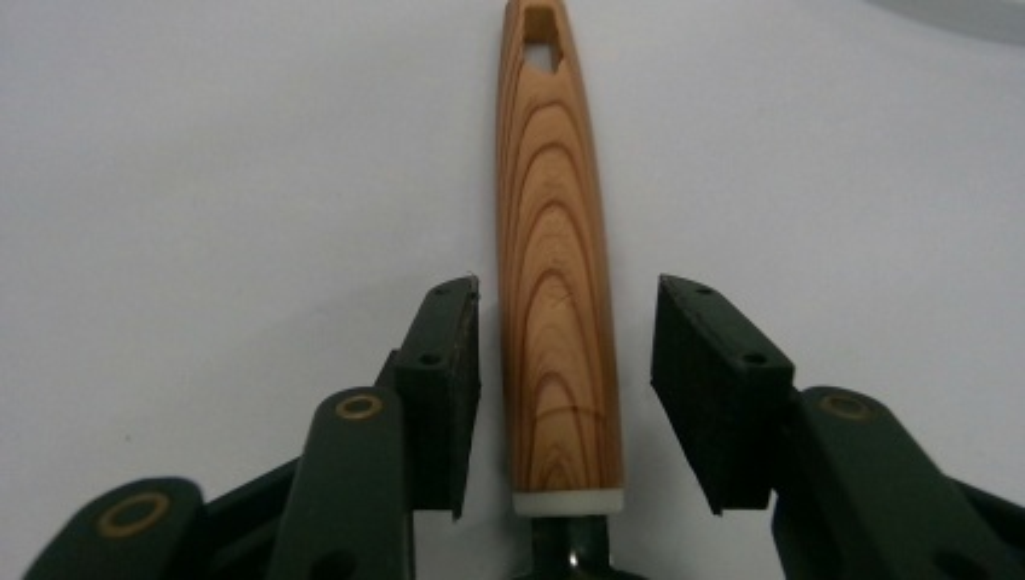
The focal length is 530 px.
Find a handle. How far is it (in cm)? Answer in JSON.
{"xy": [552, 267], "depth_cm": 8.6}
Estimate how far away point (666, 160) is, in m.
0.129
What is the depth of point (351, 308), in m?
0.115
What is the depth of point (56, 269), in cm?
11.4
